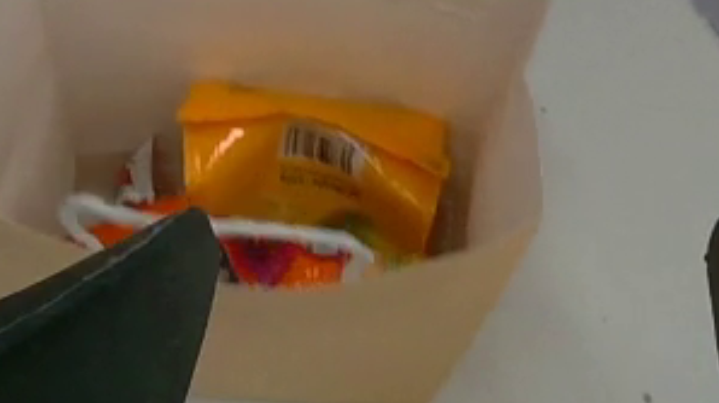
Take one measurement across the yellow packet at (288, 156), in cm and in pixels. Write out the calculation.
Actual size ≈ 12.1 cm
Edge pixels: (182, 129), (439, 195)
Size in pixels = √((439 - 182)² + (195 - 129)²) = 265 px
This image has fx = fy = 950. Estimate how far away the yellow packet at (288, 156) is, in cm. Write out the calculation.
Distance from the camera = focal length × actual size / size in pixels = 950 × 12.1 / 265 = 43.4 cm
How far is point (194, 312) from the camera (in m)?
0.139
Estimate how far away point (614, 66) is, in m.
0.703
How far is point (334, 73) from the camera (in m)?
0.452
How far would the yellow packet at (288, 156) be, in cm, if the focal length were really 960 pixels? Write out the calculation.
Distance from the camera = focal length × actual size / size in pixels = 960 × 12.1 / 265 = 43.8 cm
